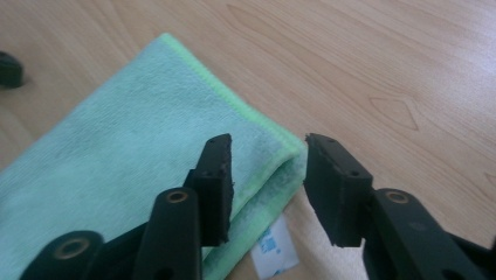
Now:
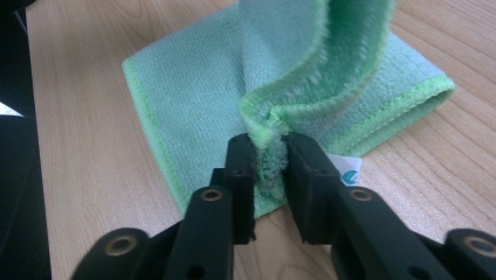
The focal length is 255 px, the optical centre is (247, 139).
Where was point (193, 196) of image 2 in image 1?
on the gripper
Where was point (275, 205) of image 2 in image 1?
moved
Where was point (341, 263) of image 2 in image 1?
on the gripper
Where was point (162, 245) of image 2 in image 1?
on the gripper
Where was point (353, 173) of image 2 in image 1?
moved
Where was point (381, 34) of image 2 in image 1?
moved
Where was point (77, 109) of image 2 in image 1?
out of view
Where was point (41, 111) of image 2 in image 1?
out of view
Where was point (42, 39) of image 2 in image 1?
out of view
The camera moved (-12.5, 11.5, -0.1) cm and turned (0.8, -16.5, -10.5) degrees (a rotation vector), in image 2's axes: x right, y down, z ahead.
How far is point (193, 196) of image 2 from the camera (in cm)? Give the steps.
Match in image 1: it moves with the camera, so can't triangulate
Estimated depth ≈ 6.6 cm
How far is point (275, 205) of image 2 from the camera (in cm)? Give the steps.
Match in image 1: it moved, so can't triangulate
Estimated depth ≈ 9.7 cm
